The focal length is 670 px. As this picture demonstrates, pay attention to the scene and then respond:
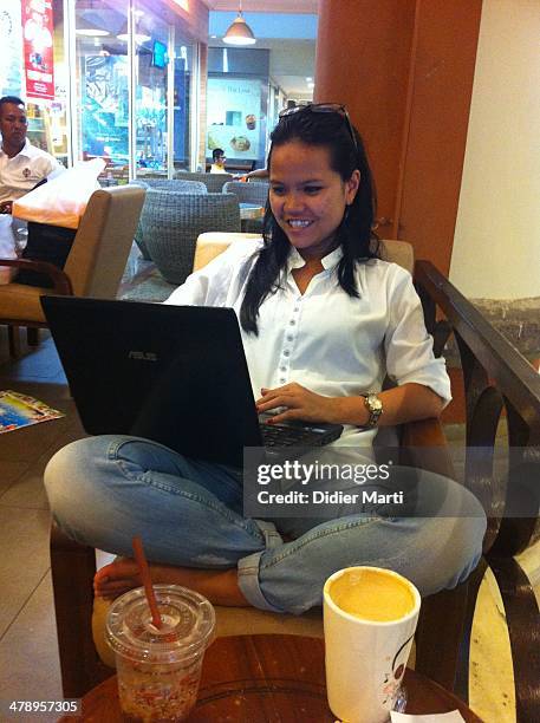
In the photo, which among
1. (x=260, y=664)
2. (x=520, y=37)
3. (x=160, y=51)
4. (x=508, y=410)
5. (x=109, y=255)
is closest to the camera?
(x=260, y=664)

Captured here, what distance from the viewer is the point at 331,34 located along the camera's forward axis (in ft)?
7.16

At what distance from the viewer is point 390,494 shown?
1164 millimetres

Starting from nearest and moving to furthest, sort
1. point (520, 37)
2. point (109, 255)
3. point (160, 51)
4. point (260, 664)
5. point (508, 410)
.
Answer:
point (260, 664) → point (508, 410) → point (520, 37) → point (109, 255) → point (160, 51)

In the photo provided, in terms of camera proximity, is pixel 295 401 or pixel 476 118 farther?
pixel 476 118

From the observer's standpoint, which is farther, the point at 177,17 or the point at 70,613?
the point at 177,17

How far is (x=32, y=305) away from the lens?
2.94 meters

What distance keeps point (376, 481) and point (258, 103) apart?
11.8 meters

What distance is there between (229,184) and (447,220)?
4.36 m

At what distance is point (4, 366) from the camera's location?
131 inches

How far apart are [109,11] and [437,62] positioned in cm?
487

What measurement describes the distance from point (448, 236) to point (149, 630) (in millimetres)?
1814

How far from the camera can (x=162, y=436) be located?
117 cm

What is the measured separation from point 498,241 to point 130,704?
1.94 m

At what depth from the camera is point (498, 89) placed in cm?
210

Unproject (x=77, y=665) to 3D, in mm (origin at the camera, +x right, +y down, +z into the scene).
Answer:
(-316, 499, 1104)

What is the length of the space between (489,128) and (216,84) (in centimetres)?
1044

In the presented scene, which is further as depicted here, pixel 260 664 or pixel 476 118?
pixel 476 118

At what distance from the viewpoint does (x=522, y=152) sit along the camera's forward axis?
2148 millimetres

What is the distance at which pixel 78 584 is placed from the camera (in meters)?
1.08

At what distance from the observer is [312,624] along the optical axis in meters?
1.01

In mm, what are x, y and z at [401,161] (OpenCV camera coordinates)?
(432, -659, 2215)

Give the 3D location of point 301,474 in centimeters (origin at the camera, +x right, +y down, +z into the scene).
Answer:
(6, 20, 117)
